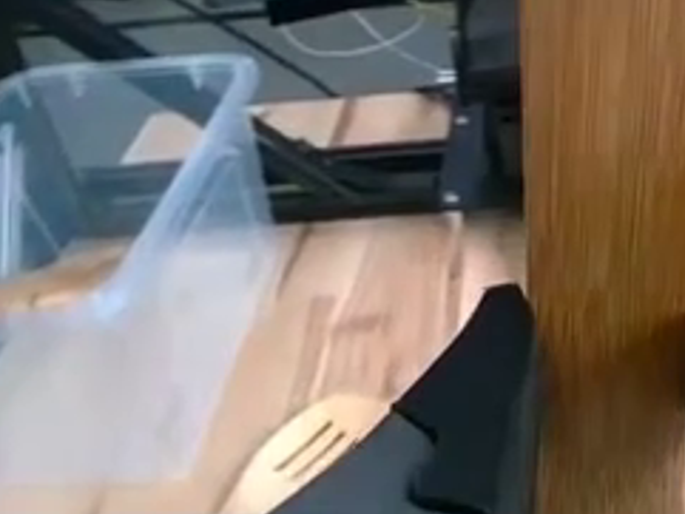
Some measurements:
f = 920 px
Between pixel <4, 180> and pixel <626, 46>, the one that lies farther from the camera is pixel <4, 180>.
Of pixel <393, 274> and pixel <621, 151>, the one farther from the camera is pixel <393, 274>.
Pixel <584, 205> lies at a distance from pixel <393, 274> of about 575 millimeters.
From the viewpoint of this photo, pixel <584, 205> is 89 millimeters away.
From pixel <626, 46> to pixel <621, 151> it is 11 millimeters.
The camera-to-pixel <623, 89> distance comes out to 83 millimeters.
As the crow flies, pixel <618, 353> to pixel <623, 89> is 29 millimeters.
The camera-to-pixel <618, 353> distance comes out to 96 millimeters.
